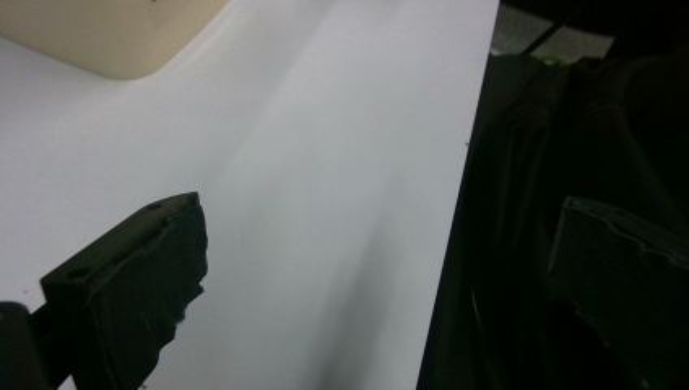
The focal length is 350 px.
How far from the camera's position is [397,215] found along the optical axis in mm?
200

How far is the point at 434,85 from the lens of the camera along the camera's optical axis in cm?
25.9

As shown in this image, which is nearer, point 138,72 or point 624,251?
point 624,251

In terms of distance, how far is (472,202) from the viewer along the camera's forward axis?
22.2 centimetres

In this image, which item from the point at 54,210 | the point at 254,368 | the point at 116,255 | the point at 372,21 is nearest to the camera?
the point at 116,255

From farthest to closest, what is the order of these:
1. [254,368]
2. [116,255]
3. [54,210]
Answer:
1. [54,210]
2. [254,368]
3. [116,255]

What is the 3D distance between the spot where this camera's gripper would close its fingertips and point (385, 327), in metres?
0.08

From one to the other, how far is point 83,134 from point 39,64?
65mm

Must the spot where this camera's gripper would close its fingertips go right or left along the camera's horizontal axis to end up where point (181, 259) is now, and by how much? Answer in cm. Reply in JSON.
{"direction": "left", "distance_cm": 4.7}

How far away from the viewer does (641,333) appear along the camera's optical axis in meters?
0.07

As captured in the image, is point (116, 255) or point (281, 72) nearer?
point (116, 255)

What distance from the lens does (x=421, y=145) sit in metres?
0.23

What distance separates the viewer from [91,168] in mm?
187

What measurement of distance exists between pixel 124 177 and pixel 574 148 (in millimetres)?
264

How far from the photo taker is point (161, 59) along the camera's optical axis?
0.22m

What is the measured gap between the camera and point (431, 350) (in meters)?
0.17

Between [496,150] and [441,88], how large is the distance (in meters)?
0.06

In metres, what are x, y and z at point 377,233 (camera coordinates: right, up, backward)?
(0.019, -0.021, -0.193)

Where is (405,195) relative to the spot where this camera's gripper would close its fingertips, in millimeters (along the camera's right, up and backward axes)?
(26, 6, -95)

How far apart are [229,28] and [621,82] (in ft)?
0.92

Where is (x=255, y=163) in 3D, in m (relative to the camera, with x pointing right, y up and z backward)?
(-0.050, 0.018, -0.203)

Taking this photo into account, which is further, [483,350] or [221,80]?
[221,80]

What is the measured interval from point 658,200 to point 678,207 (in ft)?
0.04

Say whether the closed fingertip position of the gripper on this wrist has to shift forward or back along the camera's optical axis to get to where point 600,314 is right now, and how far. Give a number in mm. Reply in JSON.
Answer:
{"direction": "back", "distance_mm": 37}

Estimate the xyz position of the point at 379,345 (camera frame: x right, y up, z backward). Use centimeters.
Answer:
(1.7, -7.1, -16.4)

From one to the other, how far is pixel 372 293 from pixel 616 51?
0.44 metres

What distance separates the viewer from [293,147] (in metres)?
0.21
